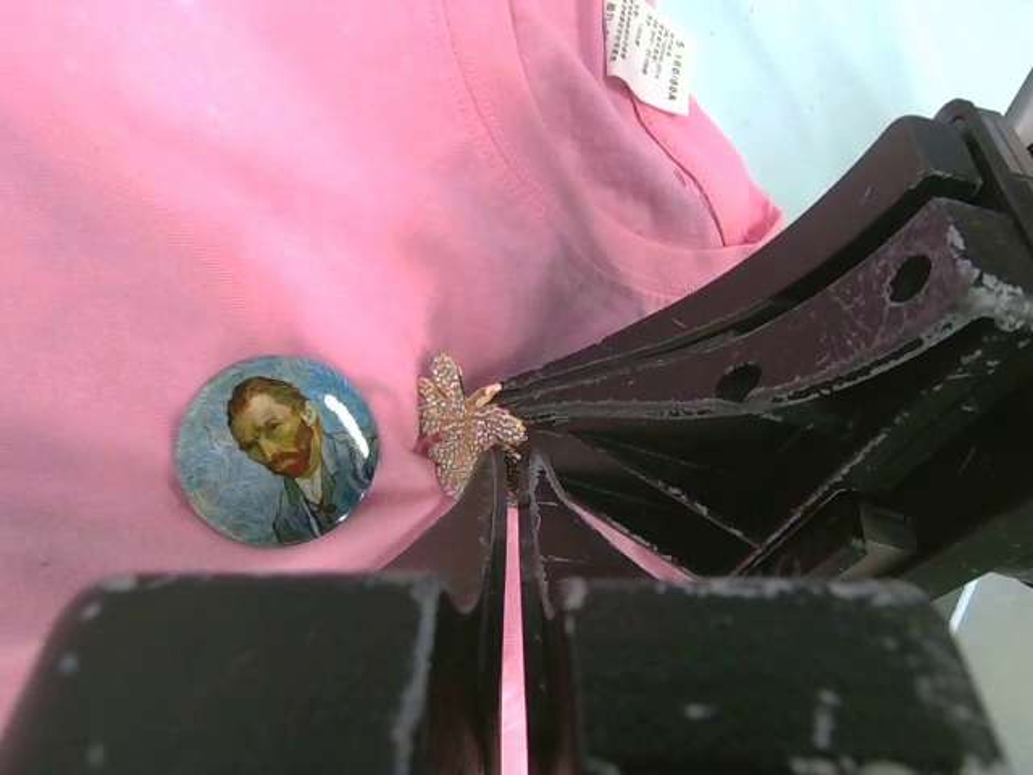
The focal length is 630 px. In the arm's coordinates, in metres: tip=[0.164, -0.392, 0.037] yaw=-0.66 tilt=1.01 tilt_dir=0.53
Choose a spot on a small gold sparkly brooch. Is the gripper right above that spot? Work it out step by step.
Small gold sparkly brooch: pixel (460, 427)
Spot straight below the gripper: (467, 460)
Error right in the picture ≈ -0.006 m
Error up in the picture ≈ 0.009 m
Picture right, in the arm's axes = (cos(yaw), sin(yaw)) = (cos(-0.66), sin(-0.66)) = (0.790, -0.613)
Picture up, in the arm's axes = (-sin(yaw), cos(yaw)) = (0.613, 0.790)
Move = error right × picture right + error up × picture up = -0.006 × (0.790, -0.613) + 0.009 × (0.613, 0.790) = (0.001, 0.011) m
New position = tip + move = (0.164, -0.392) + (0.001, 0.011) = (0.165, -0.381) m
Distance to move = √(0.001² + 0.011²) = 0.011 m
Lined up (within 0.02 m)? 0.011 < 0.02, so yes
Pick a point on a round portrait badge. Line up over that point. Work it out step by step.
Round portrait badge: pixel (278, 444)
Spot straight below the gripper: (467, 460)
Error right in the picture ≈ -0.049 m
Error up in the picture ≈ 0.006 m
Picture right, in the arm's axes = (cos(yaw), sin(yaw)) = (cos(-0.66), sin(-0.66)) = (0.790, -0.613)
Picture up, in the arm's axes = (-sin(yaw), cos(yaw)) = (0.613, 0.790)
Move = error right × picture right + error up × picture up = -0.049 × (0.790, -0.613) + 0.006 × (0.613, 0.790) = (-0.035, 0.035) m
New position = tip + move = (0.164, -0.392) + (-0.035, 0.035) = (0.129, -0.357) m
Distance to move = √((-0.035)² + 0.035²) = 0.049 m
Lined up already (within 0.02 m)? 0.049 ≥ 0.02, so no
